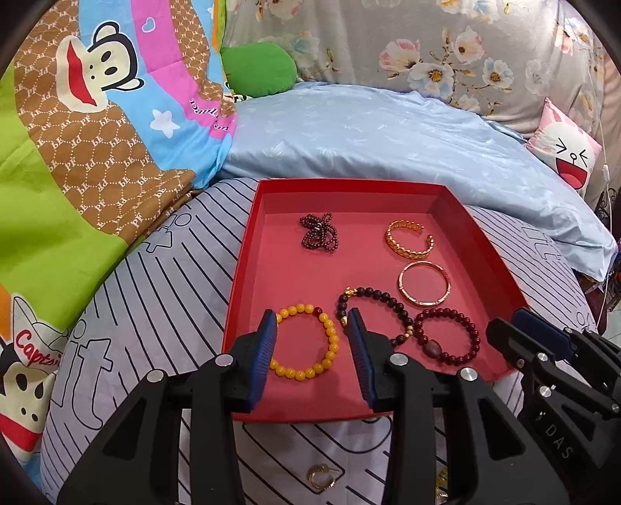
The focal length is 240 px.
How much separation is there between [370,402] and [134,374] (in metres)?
0.20

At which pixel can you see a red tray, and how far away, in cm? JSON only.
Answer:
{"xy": [248, 253], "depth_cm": 20.3}

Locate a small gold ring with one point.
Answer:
(322,477)

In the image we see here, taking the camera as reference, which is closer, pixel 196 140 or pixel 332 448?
pixel 332 448

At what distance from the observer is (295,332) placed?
0.18 meters

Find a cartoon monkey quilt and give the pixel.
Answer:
(78,117)

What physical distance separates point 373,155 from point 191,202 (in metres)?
0.29

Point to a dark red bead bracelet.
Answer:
(446, 342)

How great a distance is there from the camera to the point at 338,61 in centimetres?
78.2

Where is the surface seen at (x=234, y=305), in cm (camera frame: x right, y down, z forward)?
(-5.1, 3.5, 15.1)

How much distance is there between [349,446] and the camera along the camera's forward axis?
4.75 inches

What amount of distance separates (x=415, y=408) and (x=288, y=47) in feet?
3.84

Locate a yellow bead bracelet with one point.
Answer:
(332, 342)

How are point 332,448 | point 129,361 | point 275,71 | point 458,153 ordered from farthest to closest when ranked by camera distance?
point 275,71 → point 458,153 → point 129,361 → point 332,448

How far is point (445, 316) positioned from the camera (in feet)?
0.62

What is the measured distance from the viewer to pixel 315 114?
0.52 meters

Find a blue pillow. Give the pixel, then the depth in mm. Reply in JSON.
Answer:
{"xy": [388, 136], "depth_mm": 427}

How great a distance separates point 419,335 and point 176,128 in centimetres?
44.6

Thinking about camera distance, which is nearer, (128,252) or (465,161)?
(128,252)

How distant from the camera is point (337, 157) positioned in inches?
13.63

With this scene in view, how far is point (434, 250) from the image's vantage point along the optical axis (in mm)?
251

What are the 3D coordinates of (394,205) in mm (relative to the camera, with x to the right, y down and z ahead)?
(107, -61, 289)

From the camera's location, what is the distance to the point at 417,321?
0.601ft
